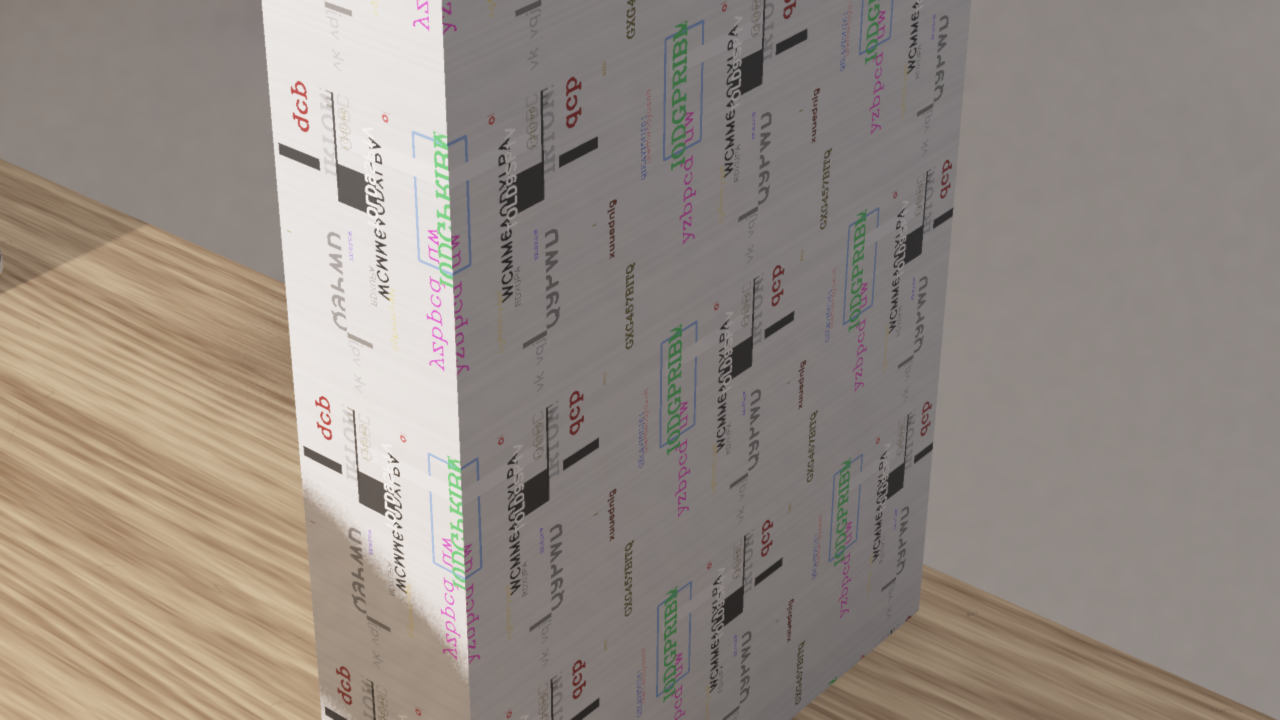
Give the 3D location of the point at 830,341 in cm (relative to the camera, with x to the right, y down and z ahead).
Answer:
(5.2, -0.5, 63.3)

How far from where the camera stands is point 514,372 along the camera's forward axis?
20.54 inches

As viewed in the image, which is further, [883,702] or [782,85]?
[883,702]

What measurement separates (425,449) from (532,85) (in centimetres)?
8.9

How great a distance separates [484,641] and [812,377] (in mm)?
133

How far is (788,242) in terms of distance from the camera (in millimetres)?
597

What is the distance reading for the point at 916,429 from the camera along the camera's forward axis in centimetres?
69.3

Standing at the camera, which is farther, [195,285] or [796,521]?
[195,285]

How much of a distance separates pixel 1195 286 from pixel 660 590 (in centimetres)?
176.3

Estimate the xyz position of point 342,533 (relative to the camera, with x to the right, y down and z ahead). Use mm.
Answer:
(-72, 42, 559)

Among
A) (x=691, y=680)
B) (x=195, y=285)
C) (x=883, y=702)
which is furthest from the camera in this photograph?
(x=195, y=285)

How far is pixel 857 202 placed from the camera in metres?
0.618

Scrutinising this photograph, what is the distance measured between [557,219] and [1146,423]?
1.620m

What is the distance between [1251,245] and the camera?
92.60 inches

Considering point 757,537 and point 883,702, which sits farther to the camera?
point 883,702

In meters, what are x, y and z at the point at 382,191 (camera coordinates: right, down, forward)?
(-0.055, -0.036, 0.496)

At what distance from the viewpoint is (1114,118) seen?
102.78 inches

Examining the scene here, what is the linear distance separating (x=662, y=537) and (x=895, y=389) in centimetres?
10.9

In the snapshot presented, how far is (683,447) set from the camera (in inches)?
23.25

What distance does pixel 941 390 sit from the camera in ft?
6.916

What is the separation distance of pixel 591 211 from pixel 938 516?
1.445 meters

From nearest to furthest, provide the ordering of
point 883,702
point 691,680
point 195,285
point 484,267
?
point 484,267 → point 691,680 → point 883,702 → point 195,285

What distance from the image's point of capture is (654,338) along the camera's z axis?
1.846 feet
